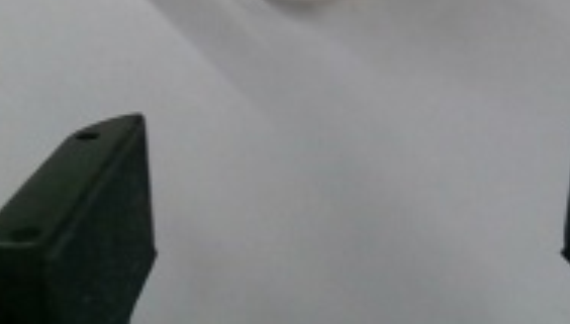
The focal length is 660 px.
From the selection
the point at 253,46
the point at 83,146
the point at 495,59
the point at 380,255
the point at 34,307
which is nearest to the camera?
the point at 34,307

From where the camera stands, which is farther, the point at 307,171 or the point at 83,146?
the point at 307,171

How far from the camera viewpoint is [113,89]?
19.5 cm

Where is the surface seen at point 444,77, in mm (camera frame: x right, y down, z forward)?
(57, -30, 230)

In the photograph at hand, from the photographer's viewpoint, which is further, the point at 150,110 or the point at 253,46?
the point at 253,46

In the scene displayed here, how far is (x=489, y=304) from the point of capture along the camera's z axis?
7.53 inches

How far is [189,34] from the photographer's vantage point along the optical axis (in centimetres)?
21.1

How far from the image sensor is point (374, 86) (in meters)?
0.220

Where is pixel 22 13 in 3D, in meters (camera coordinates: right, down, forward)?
(-0.080, -0.045, 0.200)

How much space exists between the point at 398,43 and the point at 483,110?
0.124ft

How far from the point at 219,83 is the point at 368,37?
5.9 cm

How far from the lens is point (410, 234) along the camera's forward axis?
19.6cm

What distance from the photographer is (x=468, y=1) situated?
25.3 centimetres

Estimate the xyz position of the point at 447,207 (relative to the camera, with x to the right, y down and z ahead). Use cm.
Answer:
(5.0, 1.4, 20.4)

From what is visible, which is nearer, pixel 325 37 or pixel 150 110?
pixel 150 110

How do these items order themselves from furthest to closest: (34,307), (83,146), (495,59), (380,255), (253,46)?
(495,59) > (253,46) > (380,255) > (83,146) > (34,307)

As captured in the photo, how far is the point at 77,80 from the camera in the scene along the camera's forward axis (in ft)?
0.635

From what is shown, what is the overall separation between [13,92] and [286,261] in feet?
0.295

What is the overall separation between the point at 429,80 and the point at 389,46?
1.8 cm

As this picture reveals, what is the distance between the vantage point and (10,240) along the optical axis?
68mm

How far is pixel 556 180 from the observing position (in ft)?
0.722

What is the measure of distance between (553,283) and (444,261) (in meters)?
0.036

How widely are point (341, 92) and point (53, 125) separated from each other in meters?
0.089
